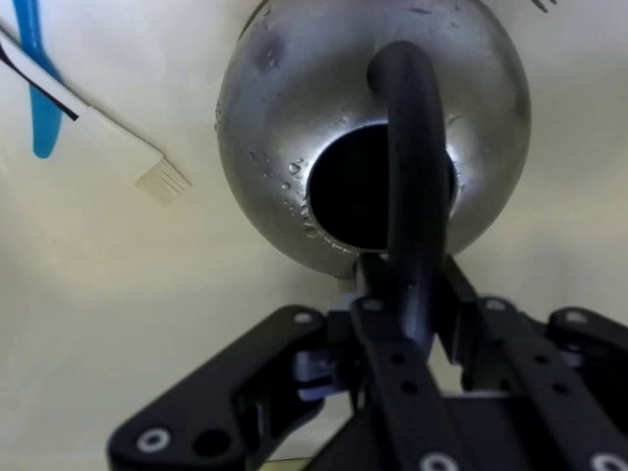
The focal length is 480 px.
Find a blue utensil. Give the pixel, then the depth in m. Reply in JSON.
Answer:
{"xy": [44, 110], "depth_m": 0.340}

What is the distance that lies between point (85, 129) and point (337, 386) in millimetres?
304

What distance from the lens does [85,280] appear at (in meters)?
0.42

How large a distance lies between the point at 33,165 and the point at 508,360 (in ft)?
1.24

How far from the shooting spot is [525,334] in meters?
0.11

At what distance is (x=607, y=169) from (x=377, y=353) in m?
0.35

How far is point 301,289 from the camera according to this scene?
0.40 meters

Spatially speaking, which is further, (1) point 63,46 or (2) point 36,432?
(2) point 36,432

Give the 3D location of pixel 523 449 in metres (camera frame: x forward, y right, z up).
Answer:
(0.082, 0.036, -0.037)

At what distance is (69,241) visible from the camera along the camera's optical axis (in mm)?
406

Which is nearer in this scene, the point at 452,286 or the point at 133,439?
the point at 133,439

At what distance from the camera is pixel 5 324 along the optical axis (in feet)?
1.26

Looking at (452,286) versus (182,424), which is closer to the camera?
(182,424)

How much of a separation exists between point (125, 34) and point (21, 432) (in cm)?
28.9

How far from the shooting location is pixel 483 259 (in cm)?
39.5

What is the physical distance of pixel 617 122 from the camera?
348mm

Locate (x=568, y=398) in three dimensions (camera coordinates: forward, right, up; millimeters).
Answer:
(86, 46, -29)

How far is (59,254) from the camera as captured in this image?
41.2 centimetres
